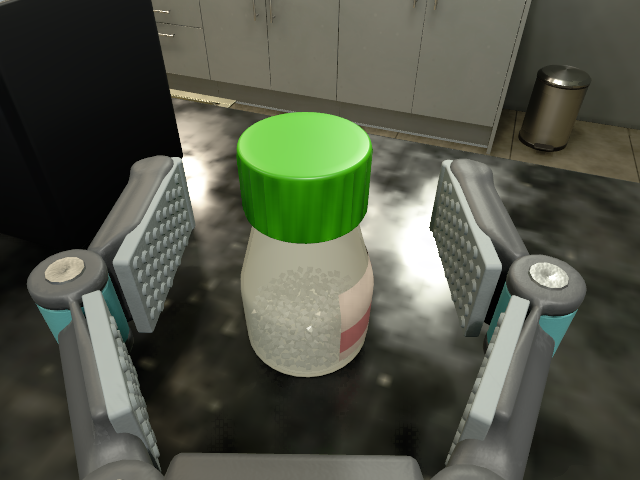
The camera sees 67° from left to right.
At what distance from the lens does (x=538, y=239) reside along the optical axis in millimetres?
232

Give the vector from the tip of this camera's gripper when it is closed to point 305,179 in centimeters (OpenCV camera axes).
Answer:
(-0.1, -0.7, -1.5)

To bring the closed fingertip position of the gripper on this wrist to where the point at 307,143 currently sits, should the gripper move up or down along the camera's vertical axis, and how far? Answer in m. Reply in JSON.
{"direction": "up", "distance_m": 0.018}

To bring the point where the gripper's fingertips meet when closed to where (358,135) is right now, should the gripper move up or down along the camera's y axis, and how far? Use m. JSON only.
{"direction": "up", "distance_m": 0.022}

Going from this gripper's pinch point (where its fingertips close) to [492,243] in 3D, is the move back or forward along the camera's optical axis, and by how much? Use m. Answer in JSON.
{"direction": "back", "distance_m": 0.028}

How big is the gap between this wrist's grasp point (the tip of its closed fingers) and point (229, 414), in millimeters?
78

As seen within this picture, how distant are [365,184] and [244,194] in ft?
0.112

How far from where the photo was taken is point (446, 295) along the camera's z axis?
20.4 centimetres

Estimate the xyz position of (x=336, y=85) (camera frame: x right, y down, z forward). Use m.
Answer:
(0.088, -0.823, 2.558)

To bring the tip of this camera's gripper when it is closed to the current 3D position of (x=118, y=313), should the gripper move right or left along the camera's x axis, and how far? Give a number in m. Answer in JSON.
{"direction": "left", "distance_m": 0.042}

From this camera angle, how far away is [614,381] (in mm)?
173

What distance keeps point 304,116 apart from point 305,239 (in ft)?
0.131

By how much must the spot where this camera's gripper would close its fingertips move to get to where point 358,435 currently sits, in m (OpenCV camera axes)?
(0.015, 0.072, 0.021)

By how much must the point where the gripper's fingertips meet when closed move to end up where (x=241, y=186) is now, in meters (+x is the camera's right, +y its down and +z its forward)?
(-0.020, -0.007, 0.003)

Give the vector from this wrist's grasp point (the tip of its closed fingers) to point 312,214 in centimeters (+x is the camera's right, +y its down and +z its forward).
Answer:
(0.0, 0.2, -0.8)

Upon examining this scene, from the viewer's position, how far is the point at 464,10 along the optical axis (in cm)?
212.0

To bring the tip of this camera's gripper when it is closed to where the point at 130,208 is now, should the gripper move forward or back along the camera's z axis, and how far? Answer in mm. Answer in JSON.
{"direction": "back", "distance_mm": 21}

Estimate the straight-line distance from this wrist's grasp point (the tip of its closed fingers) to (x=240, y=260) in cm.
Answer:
9.2

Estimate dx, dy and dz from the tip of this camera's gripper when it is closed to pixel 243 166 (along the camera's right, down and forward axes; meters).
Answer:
(-0.018, -0.011, -0.008)

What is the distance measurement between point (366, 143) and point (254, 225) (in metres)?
0.040
